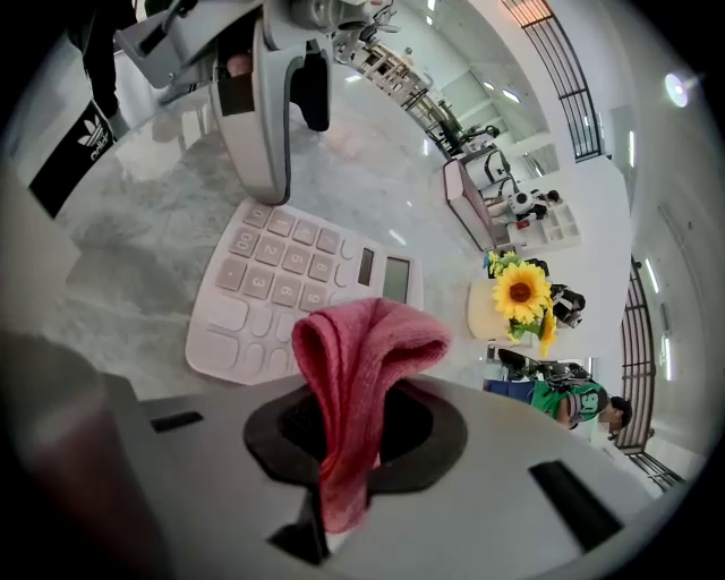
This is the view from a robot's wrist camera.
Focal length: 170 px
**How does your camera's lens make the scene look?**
Curved, with fisheye distortion and dark corners.

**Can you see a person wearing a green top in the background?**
Yes, there is a person in a green top on the right side of the view.

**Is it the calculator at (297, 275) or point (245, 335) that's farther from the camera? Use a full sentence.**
In terms of distance to the camera, between the calculator at (297, 275) and point (245, 335) the larger belongs to the calculator at (297, 275).

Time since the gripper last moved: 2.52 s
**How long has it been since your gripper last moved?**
2.52 s

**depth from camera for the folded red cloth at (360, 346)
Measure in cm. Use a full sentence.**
The folded red cloth at (360, 346) appears at a camera distance of 8.6 cm.

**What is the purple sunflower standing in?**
The sunflower is yellow, not purple, and it stands in a pale, cream-coloured pot.

